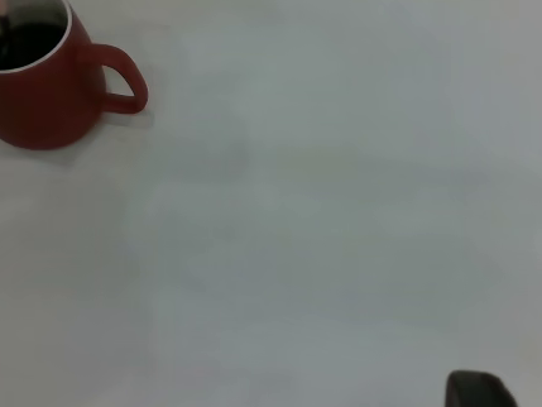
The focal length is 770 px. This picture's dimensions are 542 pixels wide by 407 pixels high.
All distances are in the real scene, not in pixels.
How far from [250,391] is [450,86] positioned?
28.8 centimetres

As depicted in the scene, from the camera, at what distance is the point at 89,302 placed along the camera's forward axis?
1.699 ft

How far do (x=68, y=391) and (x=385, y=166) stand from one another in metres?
0.272

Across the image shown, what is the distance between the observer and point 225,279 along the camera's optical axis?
0.526 meters

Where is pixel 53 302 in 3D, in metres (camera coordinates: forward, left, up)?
(0.518, 0.146, -0.067)

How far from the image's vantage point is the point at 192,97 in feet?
1.980

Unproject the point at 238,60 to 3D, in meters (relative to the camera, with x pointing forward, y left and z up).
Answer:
(0.623, 0.027, 0.116)

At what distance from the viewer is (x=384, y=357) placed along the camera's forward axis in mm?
499

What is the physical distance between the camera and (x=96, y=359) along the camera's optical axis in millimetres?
498

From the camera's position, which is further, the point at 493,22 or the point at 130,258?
the point at 493,22

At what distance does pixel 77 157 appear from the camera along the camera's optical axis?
1.891 feet

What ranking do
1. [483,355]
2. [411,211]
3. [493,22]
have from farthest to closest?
[493,22], [411,211], [483,355]

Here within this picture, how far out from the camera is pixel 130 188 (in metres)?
0.563

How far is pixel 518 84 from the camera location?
0.609 m

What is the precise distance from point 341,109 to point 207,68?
0.370 ft

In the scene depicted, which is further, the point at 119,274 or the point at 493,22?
the point at 493,22

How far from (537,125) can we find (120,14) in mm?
347

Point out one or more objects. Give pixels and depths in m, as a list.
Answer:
- red cup (38, 99): 0.528 m
